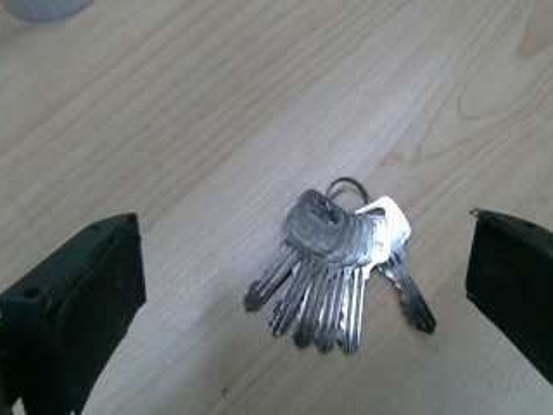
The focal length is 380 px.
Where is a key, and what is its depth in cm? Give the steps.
Position in the image: (315, 229)
Edge pixels: (251, 310), (326, 211)
Size in pixels = √((326 − 251)² + (310 − 211)²) = 124 px
True size ≈ 4.7 cm
Depth = focal length × true size / size in pixels = 380 × 4.7 / 124 = 14.4 cm
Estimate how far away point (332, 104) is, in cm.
16.3
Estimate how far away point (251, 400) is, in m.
0.13
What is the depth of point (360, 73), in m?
0.17
